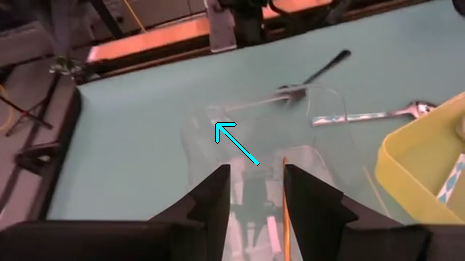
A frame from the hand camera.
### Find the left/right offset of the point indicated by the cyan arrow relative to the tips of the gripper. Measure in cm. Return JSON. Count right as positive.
{"right_cm": -3.9}

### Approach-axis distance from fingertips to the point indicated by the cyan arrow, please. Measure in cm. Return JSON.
{"estimate_cm": 26.5}

